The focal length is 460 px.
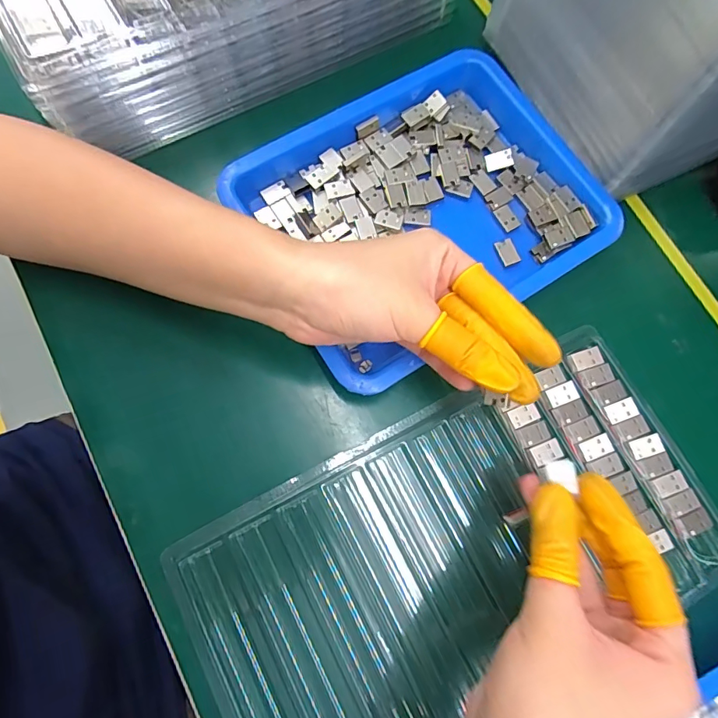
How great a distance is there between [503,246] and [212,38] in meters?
0.218

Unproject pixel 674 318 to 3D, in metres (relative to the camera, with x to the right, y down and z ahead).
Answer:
(0.213, -0.028, 0.311)

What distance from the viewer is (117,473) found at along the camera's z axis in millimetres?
267

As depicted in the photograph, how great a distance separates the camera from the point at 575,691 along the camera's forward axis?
0.555 feet

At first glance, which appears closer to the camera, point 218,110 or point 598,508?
point 598,508

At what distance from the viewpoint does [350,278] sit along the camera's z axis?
7.92 inches

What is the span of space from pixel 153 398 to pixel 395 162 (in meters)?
0.221

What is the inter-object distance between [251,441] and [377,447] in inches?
3.04

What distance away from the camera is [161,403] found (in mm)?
285

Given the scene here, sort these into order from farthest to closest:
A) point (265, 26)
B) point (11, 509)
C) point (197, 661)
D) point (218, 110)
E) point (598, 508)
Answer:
1. point (11, 509)
2. point (218, 110)
3. point (265, 26)
4. point (197, 661)
5. point (598, 508)

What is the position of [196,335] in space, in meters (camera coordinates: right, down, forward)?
(-0.105, -0.015, 0.296)

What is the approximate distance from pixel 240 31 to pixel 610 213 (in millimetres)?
256

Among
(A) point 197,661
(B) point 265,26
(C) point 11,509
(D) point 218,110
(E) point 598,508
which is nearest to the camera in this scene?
(E) point 598,508

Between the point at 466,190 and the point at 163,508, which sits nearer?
the point at 163,508

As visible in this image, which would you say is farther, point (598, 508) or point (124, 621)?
point (124, 621)

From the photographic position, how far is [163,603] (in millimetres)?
247

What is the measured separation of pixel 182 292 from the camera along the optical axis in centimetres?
24.3

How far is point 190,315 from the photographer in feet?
0.973

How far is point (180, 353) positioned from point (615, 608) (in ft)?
0.890

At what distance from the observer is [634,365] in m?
0.306

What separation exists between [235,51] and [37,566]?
0.384m

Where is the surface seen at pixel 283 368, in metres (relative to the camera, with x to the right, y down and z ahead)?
(-0.048, 0.006, 0.293)

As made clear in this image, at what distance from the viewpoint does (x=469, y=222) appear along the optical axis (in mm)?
309
